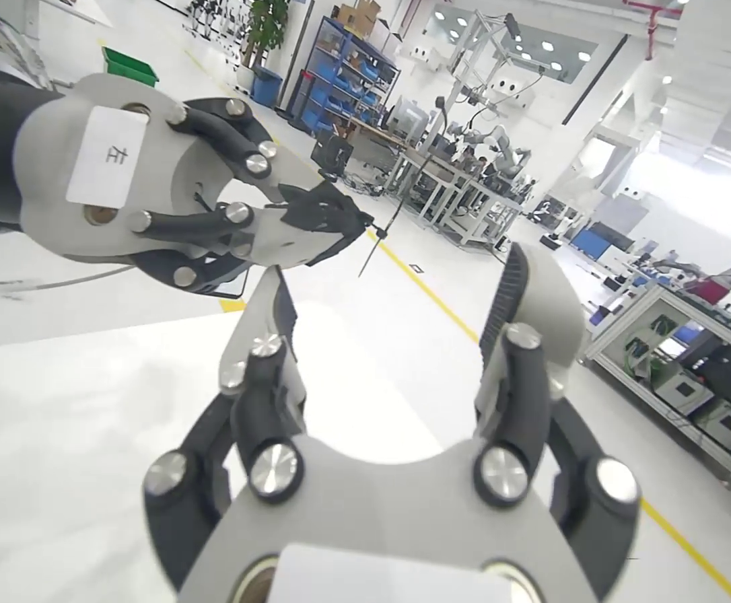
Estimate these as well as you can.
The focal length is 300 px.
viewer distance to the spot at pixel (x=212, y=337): 44.0 centimetres
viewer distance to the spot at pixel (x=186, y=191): 12.8 centimetres
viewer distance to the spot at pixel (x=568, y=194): 549.1 centimetres
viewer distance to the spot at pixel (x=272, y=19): 398.9 centimetres
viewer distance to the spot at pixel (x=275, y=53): 430.3 centimetres
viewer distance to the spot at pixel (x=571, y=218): 561.4 centimetres
